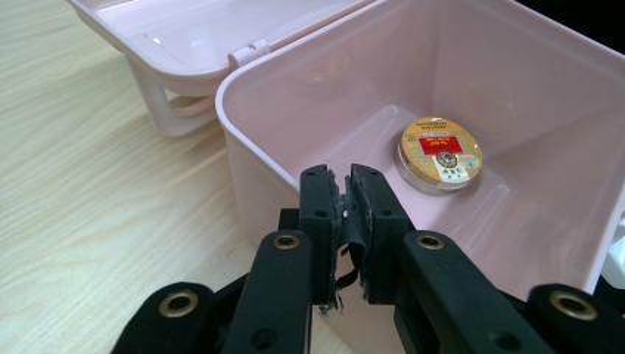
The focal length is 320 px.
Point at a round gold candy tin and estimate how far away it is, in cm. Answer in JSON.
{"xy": [440, 152], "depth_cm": 27.0}
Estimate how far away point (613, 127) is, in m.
0.21
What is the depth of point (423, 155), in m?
0.27
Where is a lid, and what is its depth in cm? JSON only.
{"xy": [183, 34], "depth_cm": 21.5}
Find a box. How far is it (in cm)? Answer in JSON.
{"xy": [473, 62], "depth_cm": 25.4}
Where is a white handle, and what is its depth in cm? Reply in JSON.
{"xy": [176, 121], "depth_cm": 24.4}
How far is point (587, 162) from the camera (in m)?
0.23
